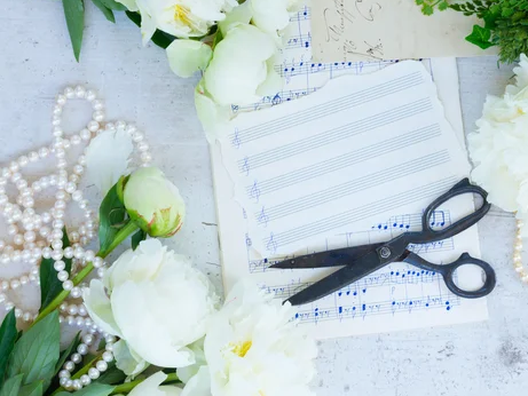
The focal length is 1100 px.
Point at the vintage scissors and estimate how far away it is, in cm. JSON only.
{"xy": [396, 254], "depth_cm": 94.5}
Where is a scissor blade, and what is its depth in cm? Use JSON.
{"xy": [326, 258], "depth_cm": 94.8}
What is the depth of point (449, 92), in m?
0.99
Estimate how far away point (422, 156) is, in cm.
97.7
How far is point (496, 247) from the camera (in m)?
0.98
